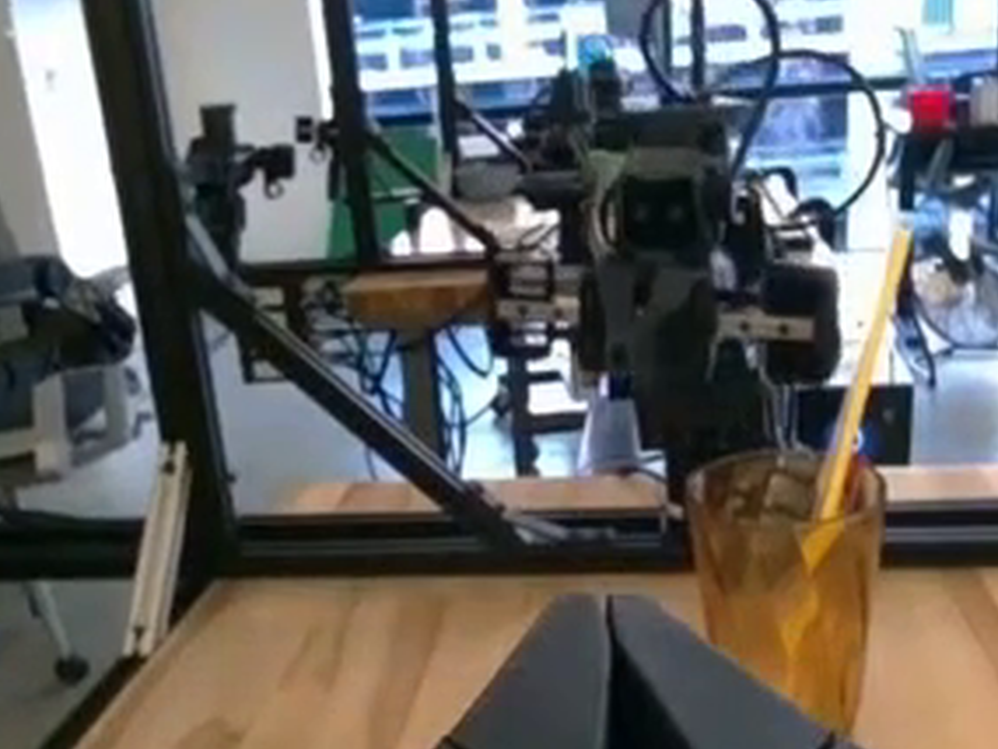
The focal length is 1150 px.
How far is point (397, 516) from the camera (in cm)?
87.8
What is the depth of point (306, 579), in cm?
83.1
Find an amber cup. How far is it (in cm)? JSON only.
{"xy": [782, 568], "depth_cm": 49.2}
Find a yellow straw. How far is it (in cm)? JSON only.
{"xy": [845, 439], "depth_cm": 53.6}
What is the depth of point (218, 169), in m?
1.928
